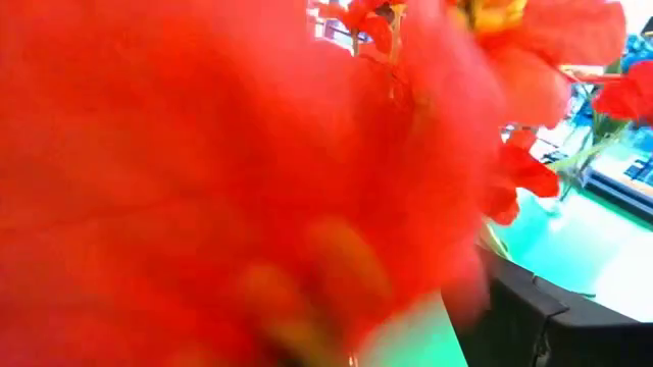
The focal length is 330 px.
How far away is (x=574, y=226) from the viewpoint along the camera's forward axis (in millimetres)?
551

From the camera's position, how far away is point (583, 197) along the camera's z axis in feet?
2.110

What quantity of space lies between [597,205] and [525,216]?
0.197 meters

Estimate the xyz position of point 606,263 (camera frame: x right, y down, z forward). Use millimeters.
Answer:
(411, 114, 485)

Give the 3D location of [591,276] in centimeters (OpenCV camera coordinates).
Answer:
(36.5, 12.6, 45.6)

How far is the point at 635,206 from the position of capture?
0.614 metres

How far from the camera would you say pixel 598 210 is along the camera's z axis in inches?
23.93

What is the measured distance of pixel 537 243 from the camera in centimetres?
49.9

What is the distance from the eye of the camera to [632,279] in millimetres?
463

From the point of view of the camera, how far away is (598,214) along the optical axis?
1.960ft

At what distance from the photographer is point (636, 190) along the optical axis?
665mm

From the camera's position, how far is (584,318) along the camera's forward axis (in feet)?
0.169

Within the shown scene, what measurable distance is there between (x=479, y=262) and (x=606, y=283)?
20.49 inches

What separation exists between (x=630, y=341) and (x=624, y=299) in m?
0.539

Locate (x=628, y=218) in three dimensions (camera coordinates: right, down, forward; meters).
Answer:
(0.548, 0.058, 0.600)

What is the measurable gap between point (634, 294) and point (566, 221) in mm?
148
